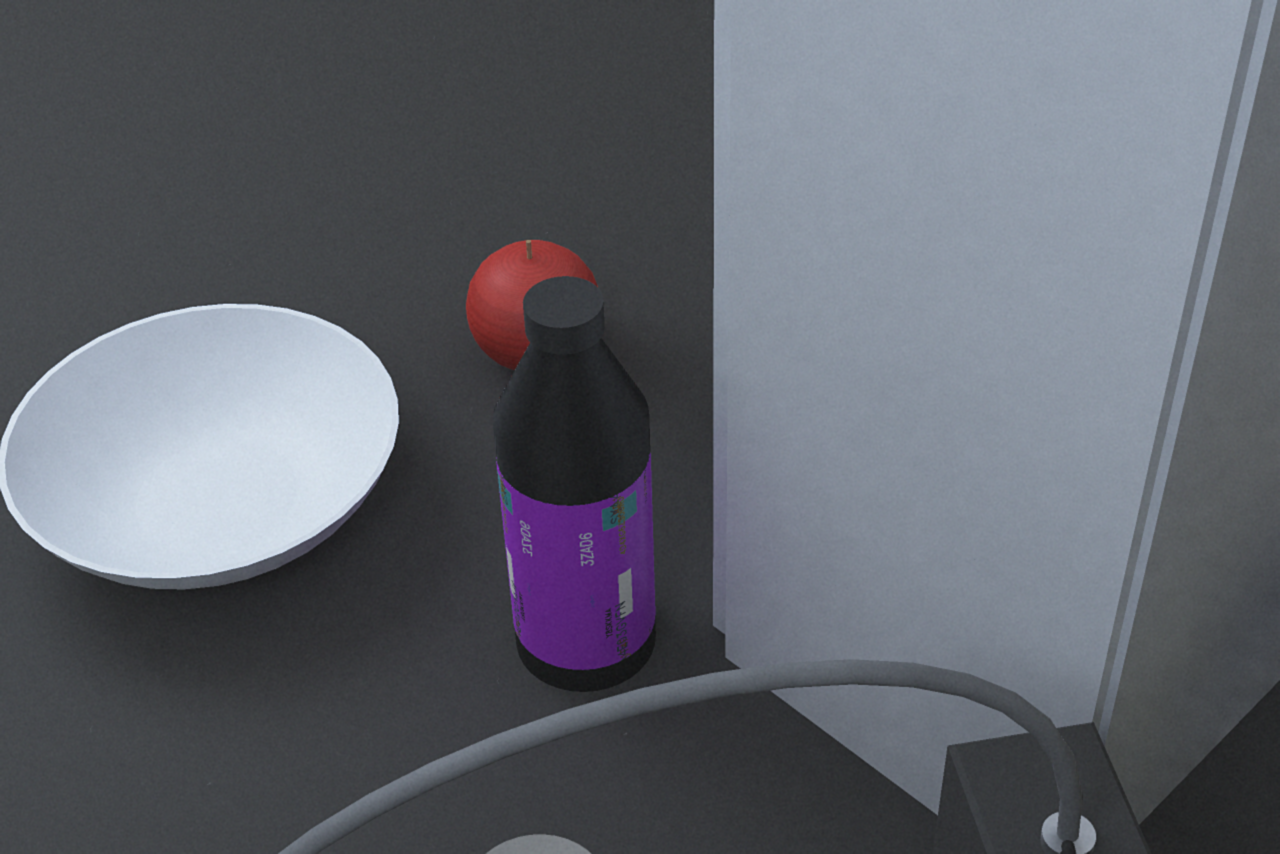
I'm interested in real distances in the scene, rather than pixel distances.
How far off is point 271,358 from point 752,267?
0.35m

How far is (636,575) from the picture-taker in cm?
78.7

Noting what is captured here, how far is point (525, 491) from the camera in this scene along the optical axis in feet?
2.44

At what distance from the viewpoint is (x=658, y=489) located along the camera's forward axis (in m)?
0.91

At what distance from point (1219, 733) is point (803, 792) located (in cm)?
17.3

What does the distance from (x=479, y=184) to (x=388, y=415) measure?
0.791 feet

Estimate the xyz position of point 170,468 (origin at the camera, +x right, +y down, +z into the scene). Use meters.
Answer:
(-0.226, 0.020, 0.921)

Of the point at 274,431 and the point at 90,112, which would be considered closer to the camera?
the point at 274,431

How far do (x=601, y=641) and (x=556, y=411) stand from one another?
0.407 ft

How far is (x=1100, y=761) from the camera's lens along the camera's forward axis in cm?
62.7

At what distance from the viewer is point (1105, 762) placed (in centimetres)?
62.7

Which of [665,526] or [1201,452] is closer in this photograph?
[1201,452]

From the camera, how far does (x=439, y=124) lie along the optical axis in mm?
1133

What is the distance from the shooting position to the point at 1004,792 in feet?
2.03

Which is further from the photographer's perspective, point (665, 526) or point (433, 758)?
point (665, 526)

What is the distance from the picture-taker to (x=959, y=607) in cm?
68.7

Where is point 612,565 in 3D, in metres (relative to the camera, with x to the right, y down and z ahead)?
(-0.011, 0.056, 0.771)
